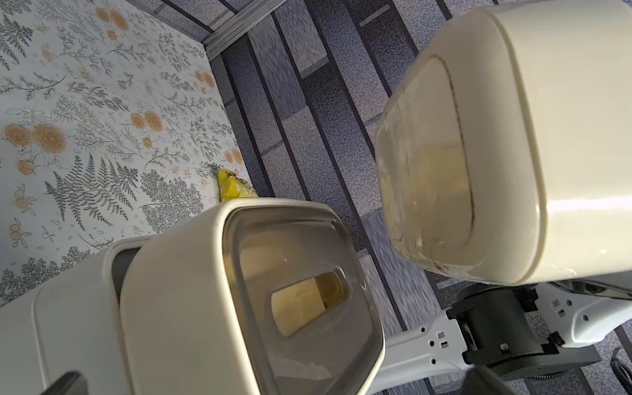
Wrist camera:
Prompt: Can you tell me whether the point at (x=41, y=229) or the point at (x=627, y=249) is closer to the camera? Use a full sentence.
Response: For the point at (x=41, y=229) versus the point at (x=627, y=249), closer to the camera is the point at (x=627, y=249).

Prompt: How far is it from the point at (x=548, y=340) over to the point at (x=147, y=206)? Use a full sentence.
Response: The 3D distance between the point at (x=548, y=340) and the point at (x=147, y=206) comes to 0.528 meters.

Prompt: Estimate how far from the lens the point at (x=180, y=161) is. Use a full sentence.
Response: The distance between the lens and the point at (x=180, y=161) is 0.678 meters.

